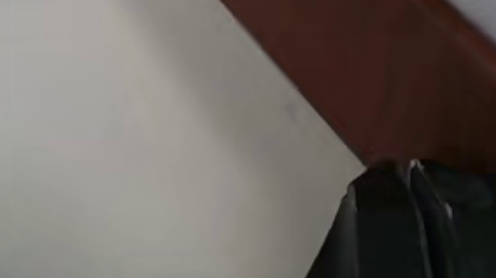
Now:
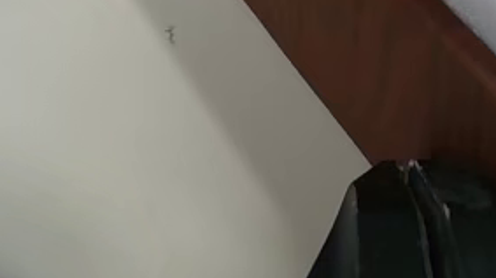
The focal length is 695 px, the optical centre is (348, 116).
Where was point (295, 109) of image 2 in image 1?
hidden
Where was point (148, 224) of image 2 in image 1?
out of view
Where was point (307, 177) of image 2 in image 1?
out of view
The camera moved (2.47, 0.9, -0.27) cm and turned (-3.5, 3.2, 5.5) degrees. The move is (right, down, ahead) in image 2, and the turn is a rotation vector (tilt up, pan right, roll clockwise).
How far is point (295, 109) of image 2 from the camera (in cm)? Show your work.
In image 1: hidden, so can't triangulate
Depth ≈ 13.2 cm
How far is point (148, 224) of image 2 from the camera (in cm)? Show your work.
In image 1: out of view, so can't triangulate
Depth ≈ 11.8 cm
